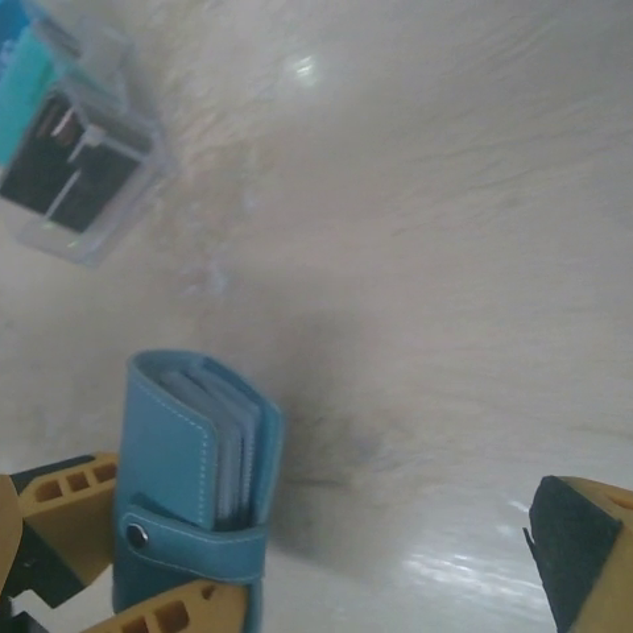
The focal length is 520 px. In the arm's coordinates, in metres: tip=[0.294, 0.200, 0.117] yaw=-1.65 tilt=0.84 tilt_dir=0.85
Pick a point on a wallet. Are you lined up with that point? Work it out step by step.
Wallet: at (203, 434)
Spot straight below the gripper: (489, 413)
Offset right in the picture ≈ -0.062 m
Offset up in the picture ≈ -0.004 m
Picture right, in the arm's axes = (cos(yaw), sin(yaw)) = (cos(-1.65), sin(-1.65)) = (-0.079, -0.997)
Picture up, in the arm's axes = (-sin(yaw), cos(yaw)) = (0.997, -0.079)
Move = offset right · picture right + offset up · picture up = -0.062 · (-0.079, -0.997) + (-0.004) · (0.997, -0.079) = (0.001, 0.062) m
Goal = tip + move = (0.294, 0.200) + (0.001, 0.062) = (0.295, 0.262) m
Length of the move = √(0.001² + 0.062²) = 0.062 m
Lined up (within 0.02 m)? 0.062 ≥ 0.02, so no
